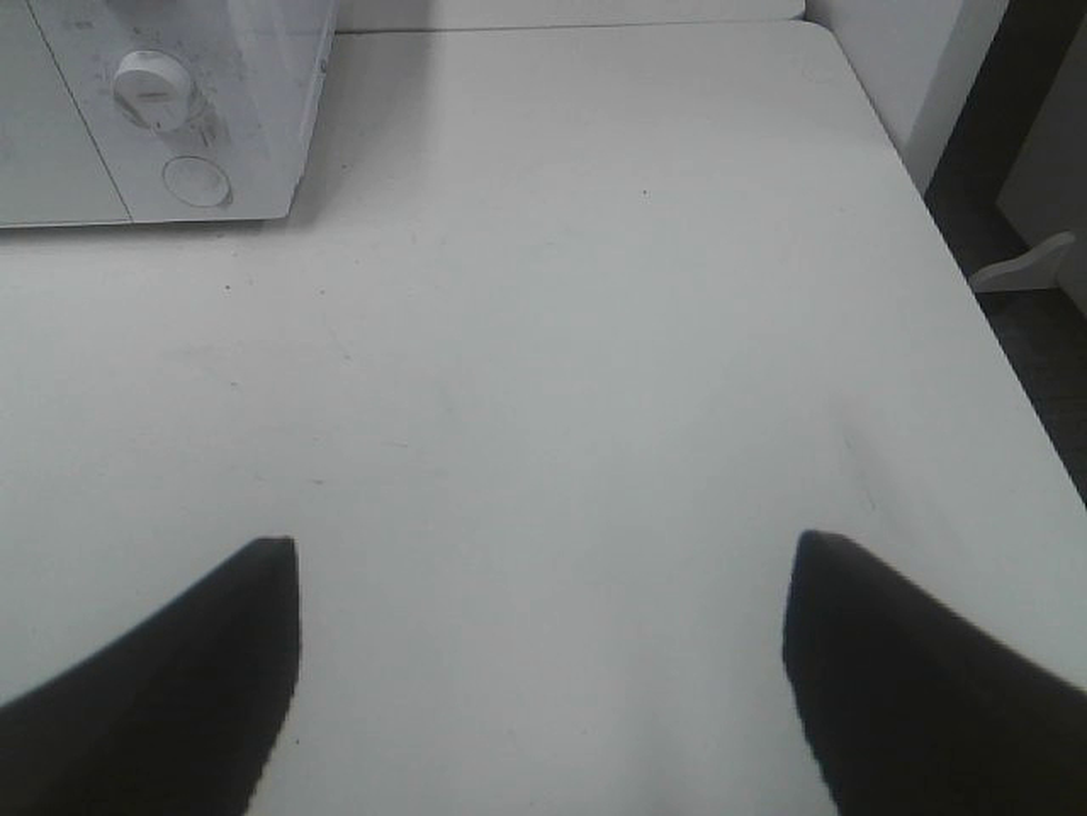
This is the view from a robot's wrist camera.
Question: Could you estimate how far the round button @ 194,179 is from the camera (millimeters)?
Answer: 492 mm.

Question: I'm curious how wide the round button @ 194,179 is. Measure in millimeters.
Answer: 36 mm.

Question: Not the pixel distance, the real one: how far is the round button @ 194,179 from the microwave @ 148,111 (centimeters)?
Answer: 5.7 cm.

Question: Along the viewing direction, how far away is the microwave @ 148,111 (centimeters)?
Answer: 43.9 cm.

